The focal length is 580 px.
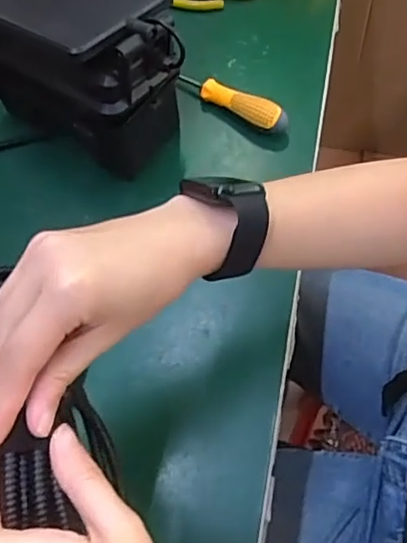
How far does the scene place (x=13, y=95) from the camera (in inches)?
20.96

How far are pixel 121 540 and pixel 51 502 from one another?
3.8cm

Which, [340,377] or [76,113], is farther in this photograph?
[340,377]

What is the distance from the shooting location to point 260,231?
0.343 meters

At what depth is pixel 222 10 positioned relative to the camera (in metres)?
0.632

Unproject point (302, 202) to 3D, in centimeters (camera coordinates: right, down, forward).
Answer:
(6.3, -4.4, 36.4)

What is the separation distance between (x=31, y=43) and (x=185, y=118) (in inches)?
7.43

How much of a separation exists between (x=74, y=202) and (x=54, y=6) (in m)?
0.176

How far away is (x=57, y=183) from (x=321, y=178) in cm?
28.3

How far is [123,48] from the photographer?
432 millimetres

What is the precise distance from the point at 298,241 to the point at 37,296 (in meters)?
0.166

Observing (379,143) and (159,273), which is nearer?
(159,273)

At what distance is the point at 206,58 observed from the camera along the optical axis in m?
0.606

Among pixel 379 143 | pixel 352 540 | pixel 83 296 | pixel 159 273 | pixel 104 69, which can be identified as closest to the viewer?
pixel 83 296

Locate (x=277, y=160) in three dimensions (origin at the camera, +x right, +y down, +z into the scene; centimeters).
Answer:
(7.3, -11.1, 57.0)

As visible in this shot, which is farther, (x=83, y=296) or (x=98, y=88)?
(x=98, y=88)

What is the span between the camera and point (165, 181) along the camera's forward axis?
0.567 metres

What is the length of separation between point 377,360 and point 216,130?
0.299m

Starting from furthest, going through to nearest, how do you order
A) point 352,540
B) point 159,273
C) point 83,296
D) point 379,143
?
point 379,143
point 352,540
point 159,273
point 83,296

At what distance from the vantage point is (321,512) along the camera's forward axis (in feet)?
1.918

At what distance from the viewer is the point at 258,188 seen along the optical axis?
33.7 centimetres

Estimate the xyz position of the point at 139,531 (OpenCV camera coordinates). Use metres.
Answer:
(-0.028, 0.118, 0.281)

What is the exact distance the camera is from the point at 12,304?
0.283m
